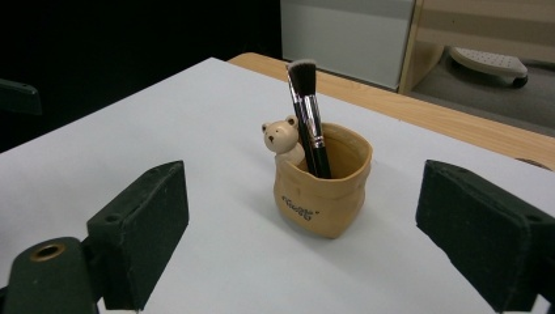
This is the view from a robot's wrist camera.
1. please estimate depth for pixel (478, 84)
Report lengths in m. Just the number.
1.574
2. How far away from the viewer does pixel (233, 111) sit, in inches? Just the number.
16.9
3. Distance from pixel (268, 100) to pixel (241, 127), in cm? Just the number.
7.8
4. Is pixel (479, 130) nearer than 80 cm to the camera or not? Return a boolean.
True
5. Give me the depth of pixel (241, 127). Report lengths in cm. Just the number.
39.7
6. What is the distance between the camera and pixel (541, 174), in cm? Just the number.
28.9
